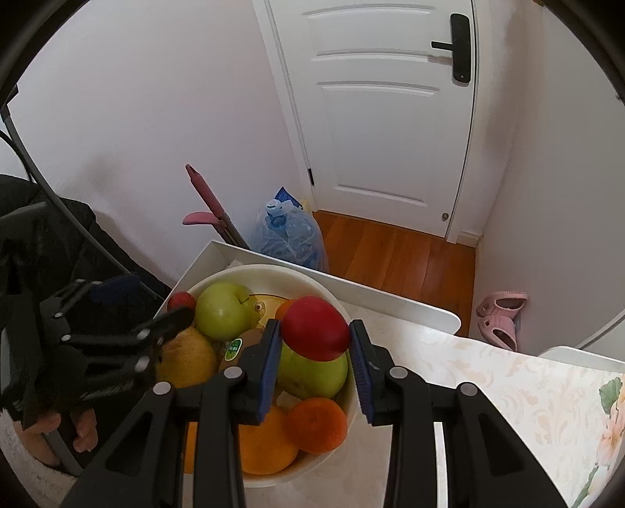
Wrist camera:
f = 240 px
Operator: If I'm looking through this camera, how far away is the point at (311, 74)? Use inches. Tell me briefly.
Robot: Roughly 29.2 inches from the viewpoint.
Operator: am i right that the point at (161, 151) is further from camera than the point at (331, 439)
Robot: yes
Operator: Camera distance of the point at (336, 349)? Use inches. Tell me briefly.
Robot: The point at (336, 349) sits about 4.3 inches away.
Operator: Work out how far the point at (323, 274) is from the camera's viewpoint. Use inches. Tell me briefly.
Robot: Estimated at 8.0 inches.
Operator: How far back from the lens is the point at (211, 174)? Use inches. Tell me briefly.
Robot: 28.8 inches.
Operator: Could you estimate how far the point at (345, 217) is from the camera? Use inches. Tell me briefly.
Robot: Estimated at 52.8 inches.
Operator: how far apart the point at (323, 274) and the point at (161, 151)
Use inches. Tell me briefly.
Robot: approx 25.4 inches
